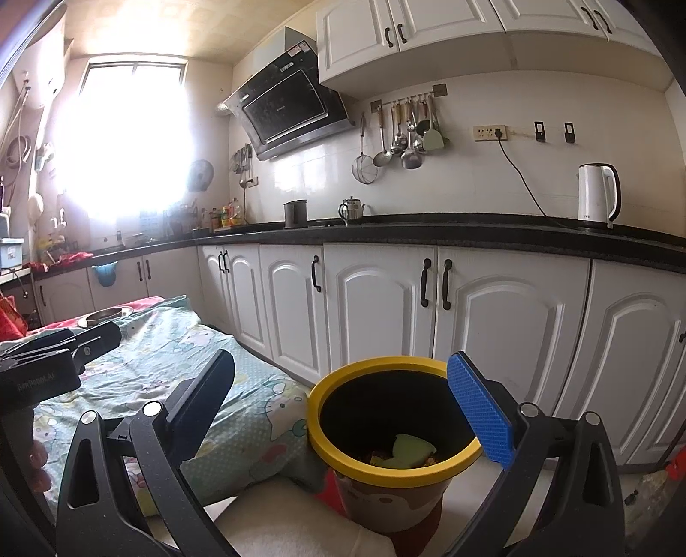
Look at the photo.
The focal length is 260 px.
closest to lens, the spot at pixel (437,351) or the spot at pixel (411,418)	spot at pixel (411,418)
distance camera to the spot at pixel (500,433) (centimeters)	6
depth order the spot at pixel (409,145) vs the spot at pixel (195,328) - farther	spot at pixel (409,145)
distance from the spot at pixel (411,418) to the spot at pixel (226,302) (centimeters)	135
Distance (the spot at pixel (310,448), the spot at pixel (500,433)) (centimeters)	29
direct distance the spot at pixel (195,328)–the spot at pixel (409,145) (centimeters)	120
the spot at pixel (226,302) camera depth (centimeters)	150
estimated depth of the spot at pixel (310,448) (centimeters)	28
